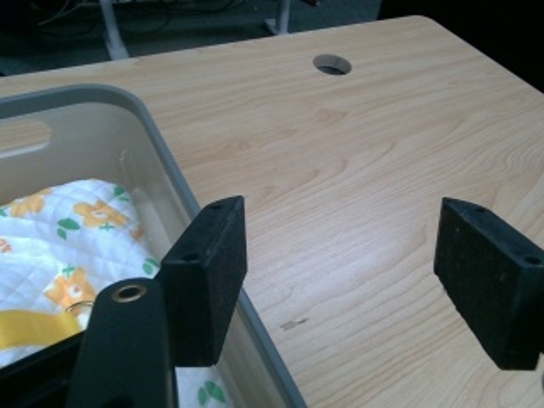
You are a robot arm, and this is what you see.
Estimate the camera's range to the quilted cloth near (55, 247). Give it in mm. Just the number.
233

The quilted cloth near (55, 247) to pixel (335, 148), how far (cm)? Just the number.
24.4

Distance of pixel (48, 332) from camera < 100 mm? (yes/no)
No.

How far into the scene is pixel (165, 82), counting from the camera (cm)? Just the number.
40.4

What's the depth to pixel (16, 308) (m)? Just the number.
0.193

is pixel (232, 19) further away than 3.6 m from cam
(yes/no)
No.

